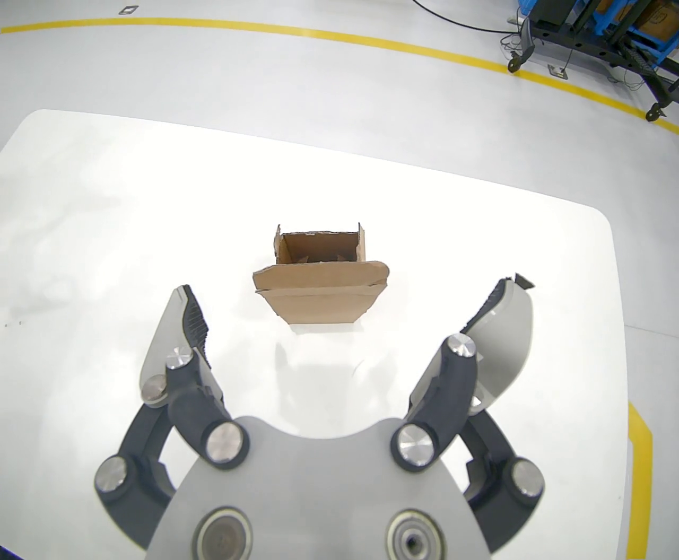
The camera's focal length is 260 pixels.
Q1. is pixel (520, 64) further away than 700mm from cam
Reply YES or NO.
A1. YES.

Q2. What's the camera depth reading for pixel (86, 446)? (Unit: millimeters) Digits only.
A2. 259

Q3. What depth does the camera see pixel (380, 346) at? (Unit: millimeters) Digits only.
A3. 297

